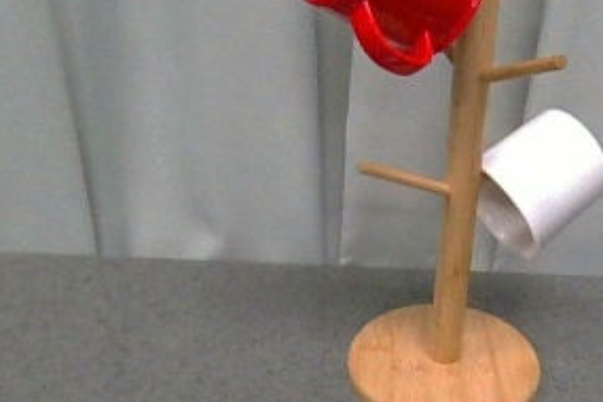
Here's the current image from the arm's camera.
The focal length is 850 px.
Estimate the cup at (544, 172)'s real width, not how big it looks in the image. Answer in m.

0.062

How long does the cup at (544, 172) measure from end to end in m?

0.091

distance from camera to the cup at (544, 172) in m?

0.497

